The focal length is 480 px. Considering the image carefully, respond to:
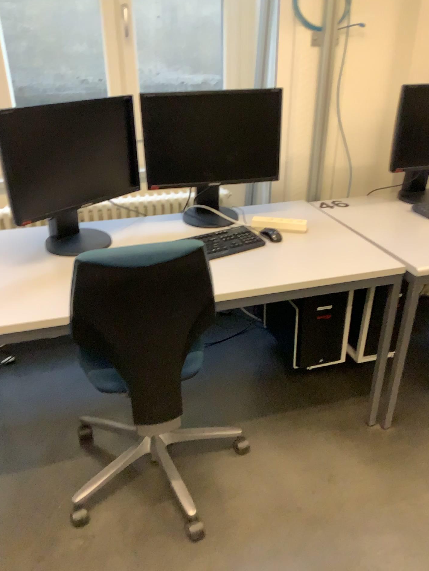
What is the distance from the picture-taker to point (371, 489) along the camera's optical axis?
5.61 feet

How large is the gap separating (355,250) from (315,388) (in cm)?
74

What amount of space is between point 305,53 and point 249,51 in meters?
0.54

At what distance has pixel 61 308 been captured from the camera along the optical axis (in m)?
1.42

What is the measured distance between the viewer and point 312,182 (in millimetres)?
2344

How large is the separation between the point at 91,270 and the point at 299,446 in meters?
1.15

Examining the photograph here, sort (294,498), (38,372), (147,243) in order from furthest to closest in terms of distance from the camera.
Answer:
(38,372) → (294,498) → (147,243)

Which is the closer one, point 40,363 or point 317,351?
point 317,351

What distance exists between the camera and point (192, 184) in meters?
1.97

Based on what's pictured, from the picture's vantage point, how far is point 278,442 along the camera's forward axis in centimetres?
191

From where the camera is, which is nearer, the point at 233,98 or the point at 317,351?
the point at 233,98

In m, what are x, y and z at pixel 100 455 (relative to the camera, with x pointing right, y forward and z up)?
(-0.44, 1.86, -0.66)

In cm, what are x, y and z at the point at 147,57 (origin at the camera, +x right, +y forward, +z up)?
(-59, 420, 201)

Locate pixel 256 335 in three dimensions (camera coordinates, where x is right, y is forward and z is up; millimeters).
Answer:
(226, 2607, -275)

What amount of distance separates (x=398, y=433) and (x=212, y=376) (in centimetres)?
84

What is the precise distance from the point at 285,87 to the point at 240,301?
1181 mm

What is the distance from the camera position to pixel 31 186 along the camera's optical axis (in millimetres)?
1572

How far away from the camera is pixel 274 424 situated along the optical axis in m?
2.00

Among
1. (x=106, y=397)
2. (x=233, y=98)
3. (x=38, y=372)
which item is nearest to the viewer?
(x=233, y=98)

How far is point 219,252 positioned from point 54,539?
1.10 metres

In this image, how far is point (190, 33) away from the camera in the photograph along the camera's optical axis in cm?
412

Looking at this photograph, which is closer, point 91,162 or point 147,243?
point 147,243

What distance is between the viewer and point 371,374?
2263 millimetres
